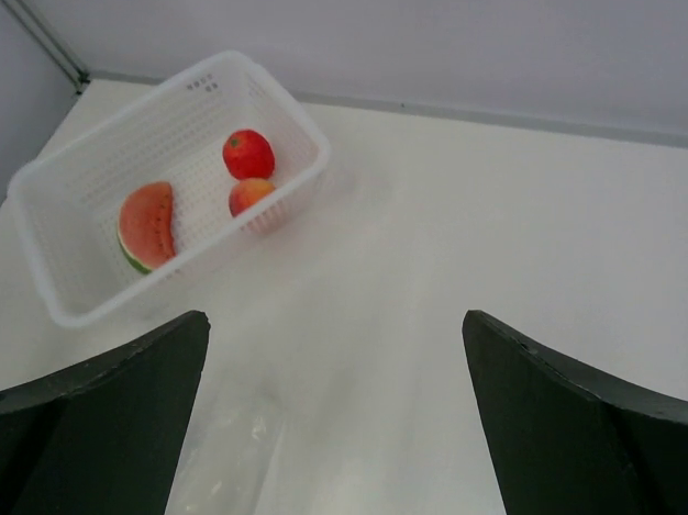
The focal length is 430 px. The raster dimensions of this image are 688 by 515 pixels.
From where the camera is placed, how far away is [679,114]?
508mm

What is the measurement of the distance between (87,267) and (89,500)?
1.726ft

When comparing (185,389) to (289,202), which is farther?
(289,202)

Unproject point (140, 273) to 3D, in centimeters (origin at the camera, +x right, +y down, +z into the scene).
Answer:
(-26.5, 2.1, 55.7)

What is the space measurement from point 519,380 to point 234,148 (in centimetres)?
50.3

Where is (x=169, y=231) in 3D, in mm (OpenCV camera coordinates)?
(-229, -35, 566)

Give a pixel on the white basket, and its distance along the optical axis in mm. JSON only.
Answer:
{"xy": [59, 245], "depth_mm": 517}

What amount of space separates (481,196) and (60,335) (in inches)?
22.07

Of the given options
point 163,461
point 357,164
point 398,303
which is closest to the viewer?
point 163,461

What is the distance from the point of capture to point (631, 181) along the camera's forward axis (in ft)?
1.697

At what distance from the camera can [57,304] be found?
17.28 inches

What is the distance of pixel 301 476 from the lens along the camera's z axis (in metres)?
0.426

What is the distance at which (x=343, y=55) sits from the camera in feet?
1.921

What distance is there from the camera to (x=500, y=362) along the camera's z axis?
0.383 feet

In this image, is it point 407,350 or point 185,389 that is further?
point 407,350

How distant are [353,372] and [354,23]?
0.423 metres

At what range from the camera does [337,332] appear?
0.487 m

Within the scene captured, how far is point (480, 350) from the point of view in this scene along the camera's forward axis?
13.2 cm
